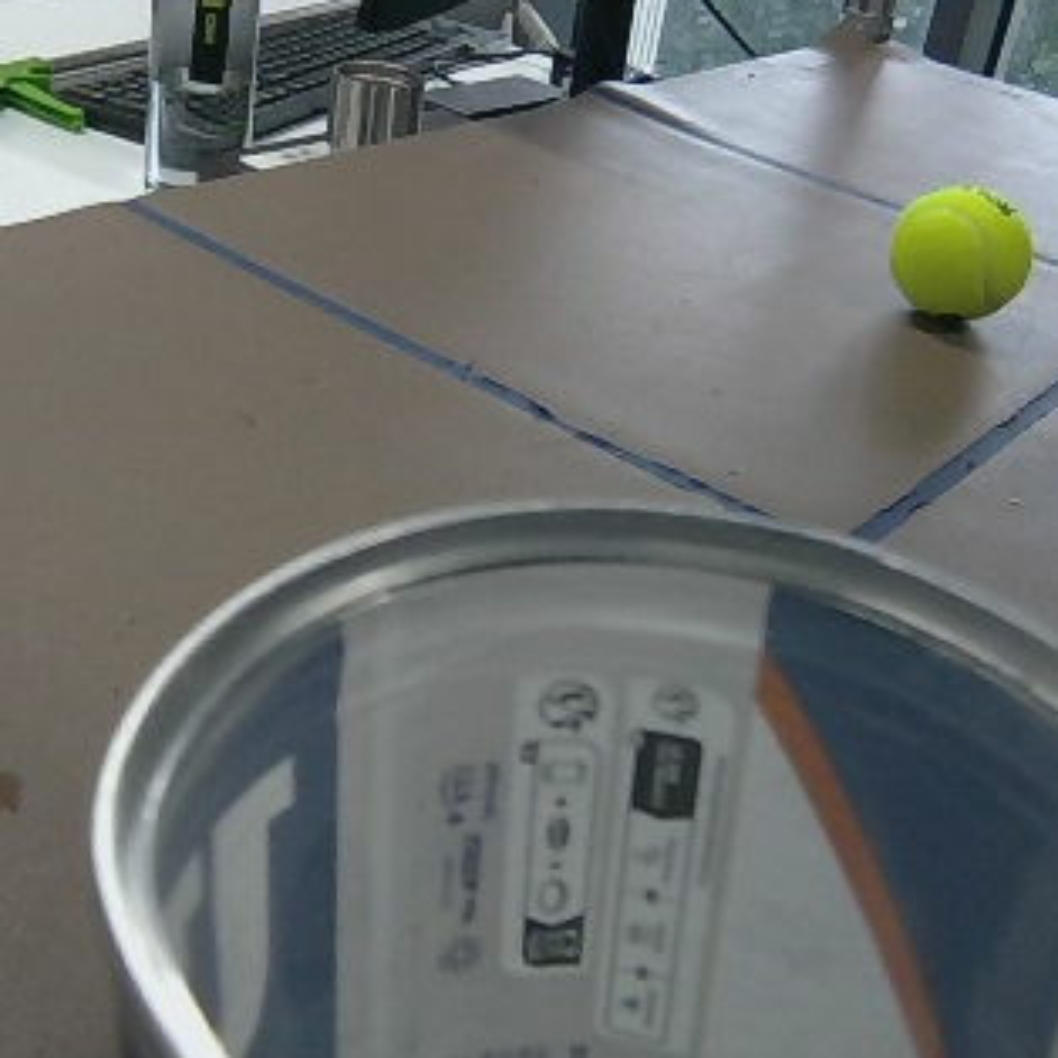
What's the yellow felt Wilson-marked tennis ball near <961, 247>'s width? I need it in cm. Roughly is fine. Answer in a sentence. The true width of the yellow felt Wilson-marked tennis ball near <961, 247> is 7 centimetres.
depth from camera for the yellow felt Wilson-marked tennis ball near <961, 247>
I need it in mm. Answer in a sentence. Measured from the camera, the yellow felt Wilson-marked tennis ball near <961, 247> is 747 millimetres away.
